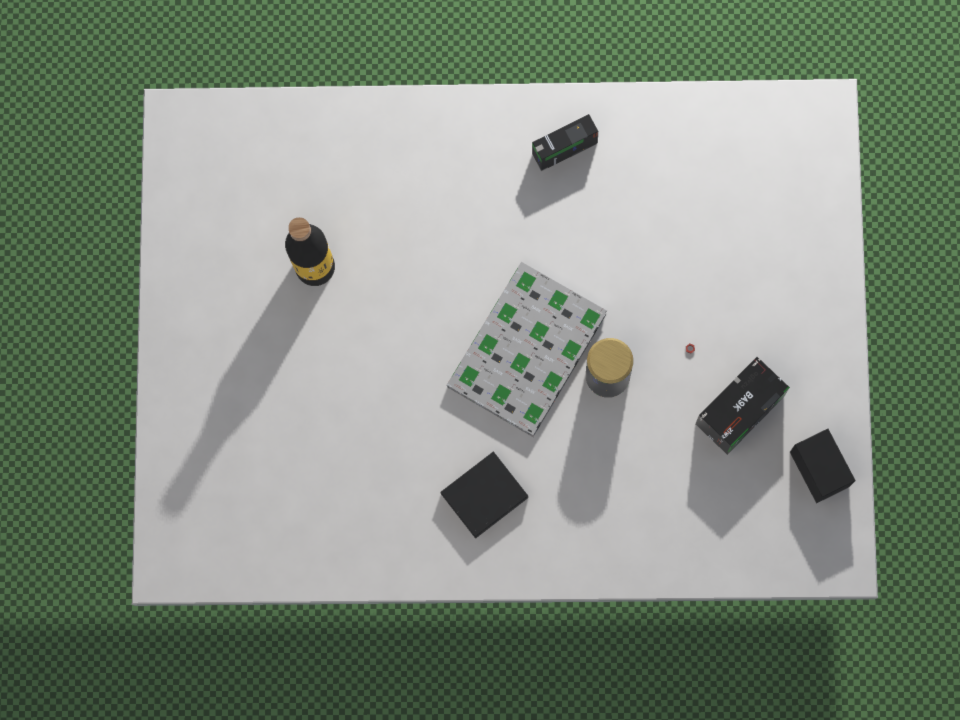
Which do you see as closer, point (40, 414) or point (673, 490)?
point (673, 490)

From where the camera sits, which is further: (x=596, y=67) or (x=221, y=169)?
(x=596, y=67)

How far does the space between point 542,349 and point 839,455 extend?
45.7cm

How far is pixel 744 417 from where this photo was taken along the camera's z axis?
322.7 cm

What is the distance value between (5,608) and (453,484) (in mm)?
1208

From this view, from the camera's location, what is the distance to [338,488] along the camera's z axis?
3.301 meters

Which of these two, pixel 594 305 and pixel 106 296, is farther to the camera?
pixel 106 296

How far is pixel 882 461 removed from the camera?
4.123 meters

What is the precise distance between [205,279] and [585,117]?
0.614 meters

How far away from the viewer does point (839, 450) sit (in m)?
3.222

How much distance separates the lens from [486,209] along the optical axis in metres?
3.377

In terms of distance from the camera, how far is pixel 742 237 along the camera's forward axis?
335.9 cm

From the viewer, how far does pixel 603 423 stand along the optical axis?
130.31 inches

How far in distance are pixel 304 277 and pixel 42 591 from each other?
1.109 metres

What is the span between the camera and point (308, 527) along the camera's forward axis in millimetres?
3291

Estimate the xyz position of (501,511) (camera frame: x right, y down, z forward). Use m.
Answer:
(0.031, 0.219, 3.264)

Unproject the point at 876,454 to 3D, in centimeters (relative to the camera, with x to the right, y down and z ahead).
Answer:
(72.5, 17.3, 412.6)
